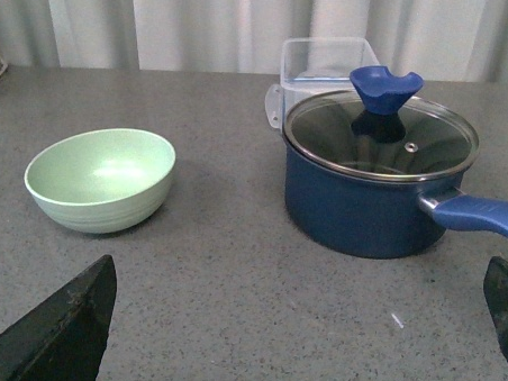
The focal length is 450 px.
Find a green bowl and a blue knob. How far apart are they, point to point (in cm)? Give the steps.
Green bowl: pixel (99, 181), depth ≈ 46.0 cm
Blue knob: pixel (383, 91), depth ≈ 36.2 cm
Offset across the image ≈ 27.5 cm
Depth offset = 46.0 - 36.2 = 9.8 cm
Distance = √(offset across the image² + depth offset²) = √(27.5² + 9.8²) = 29.2 cm
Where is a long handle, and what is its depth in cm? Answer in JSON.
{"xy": [459, 211], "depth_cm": 30.3}
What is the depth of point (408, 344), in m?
0.309
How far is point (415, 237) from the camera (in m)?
0.365
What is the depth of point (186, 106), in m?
0.654
